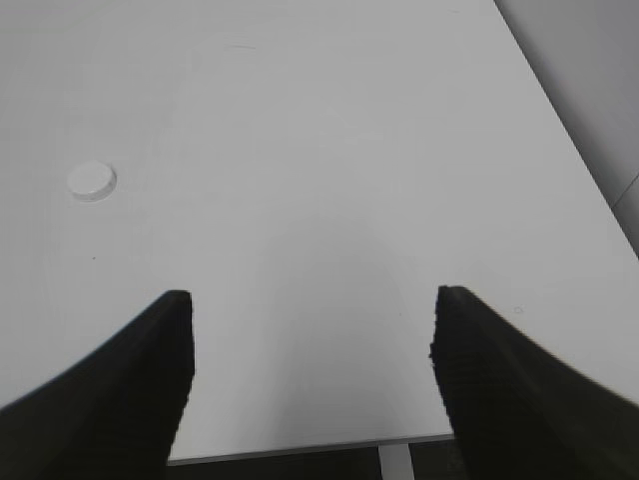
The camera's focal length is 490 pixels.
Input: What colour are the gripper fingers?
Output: Black
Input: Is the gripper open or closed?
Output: Open
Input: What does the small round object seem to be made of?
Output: It seems to be made of white plastic.
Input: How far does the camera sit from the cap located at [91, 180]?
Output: The camera is separated from the cap located at [91, 180] by 449mm.
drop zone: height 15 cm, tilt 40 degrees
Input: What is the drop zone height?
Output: 15 cm
